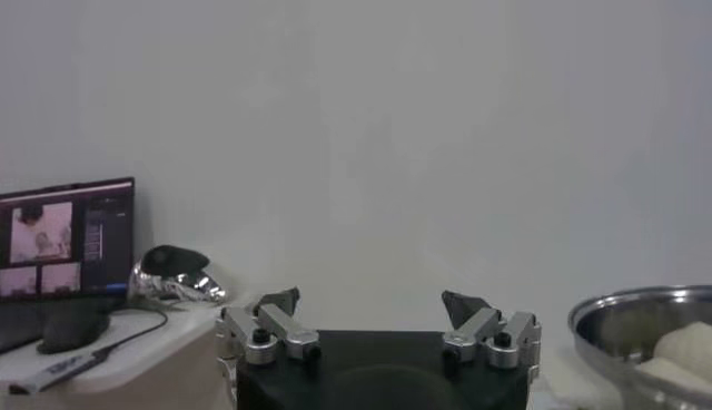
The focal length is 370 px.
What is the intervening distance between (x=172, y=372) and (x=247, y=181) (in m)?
0.44

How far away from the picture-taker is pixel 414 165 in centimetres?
66.2

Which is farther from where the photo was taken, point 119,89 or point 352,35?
point 119,89

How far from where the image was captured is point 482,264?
2.111 feet

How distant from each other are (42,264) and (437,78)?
2.943 ft

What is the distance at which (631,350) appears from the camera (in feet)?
1.30

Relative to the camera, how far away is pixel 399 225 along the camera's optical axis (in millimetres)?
668

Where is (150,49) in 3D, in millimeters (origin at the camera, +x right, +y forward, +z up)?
(-434, 760, 328)

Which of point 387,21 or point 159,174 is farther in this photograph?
point 159,174

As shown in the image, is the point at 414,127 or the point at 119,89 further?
the point at 119,89

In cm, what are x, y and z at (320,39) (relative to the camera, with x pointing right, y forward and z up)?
(-7.0, 69.3, 31.6)

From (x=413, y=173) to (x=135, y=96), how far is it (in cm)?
60.6

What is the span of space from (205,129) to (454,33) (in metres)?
0.51

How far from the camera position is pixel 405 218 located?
26.21 inches

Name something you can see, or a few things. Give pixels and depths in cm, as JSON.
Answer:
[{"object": "laptop screen", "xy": [65, 235], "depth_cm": 76.8}]

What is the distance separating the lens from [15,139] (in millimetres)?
825

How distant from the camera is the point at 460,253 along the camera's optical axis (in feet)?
2.13

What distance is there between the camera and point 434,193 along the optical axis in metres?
0.66
